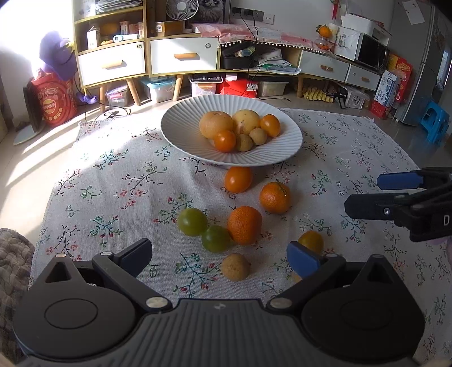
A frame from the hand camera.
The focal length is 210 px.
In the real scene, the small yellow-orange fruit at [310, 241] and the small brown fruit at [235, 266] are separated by 8 cm, point to point.
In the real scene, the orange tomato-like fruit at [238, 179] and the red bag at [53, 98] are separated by 126 cm, point to point.
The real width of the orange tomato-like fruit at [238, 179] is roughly 3 cm.
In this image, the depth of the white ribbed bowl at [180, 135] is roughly 28 cm.
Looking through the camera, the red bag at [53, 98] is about 83 cm away.
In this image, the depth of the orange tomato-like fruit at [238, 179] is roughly 24 cm.
